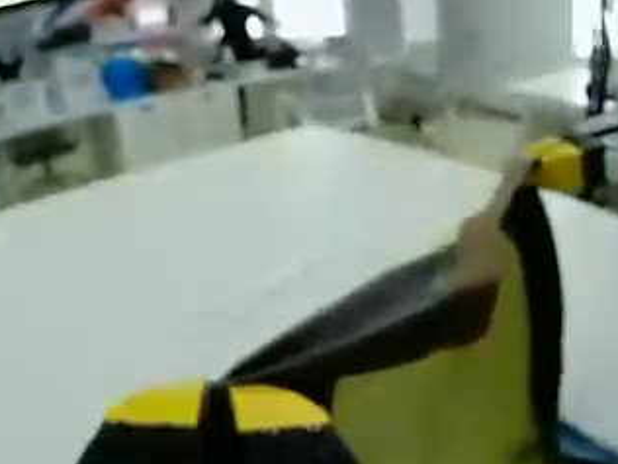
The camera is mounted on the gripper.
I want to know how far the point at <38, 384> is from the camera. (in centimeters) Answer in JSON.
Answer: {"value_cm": 35.5}
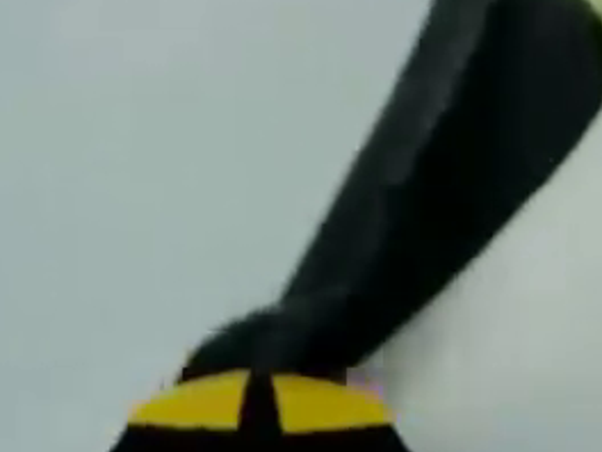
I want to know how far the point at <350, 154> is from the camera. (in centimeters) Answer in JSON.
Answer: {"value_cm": 20.4}
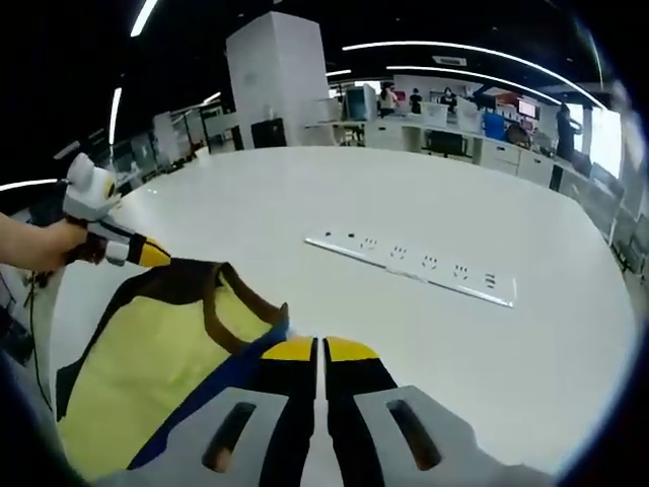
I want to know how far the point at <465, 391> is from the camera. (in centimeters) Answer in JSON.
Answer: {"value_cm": 11.2}
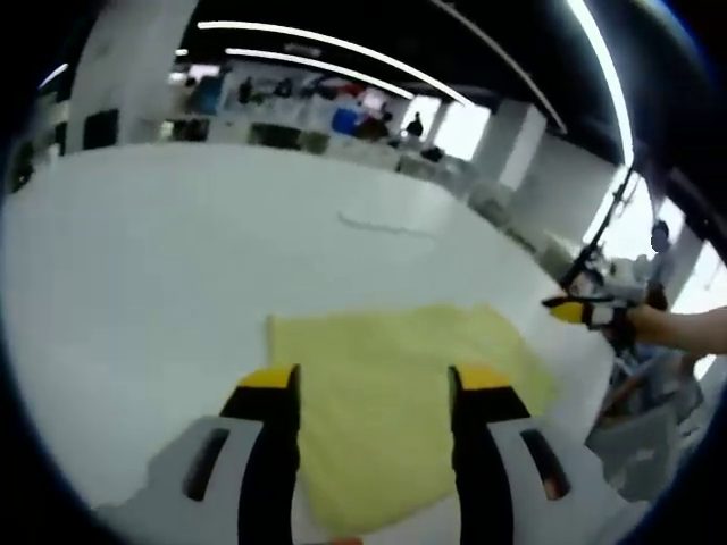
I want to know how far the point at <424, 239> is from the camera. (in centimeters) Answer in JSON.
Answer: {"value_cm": 56.1}
